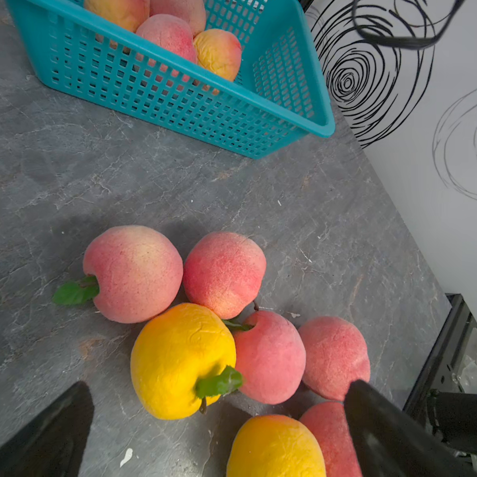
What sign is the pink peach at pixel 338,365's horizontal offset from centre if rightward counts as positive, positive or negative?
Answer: Positive.
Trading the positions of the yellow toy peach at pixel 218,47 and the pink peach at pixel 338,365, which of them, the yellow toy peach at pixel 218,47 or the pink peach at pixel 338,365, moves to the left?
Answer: The pink peach.
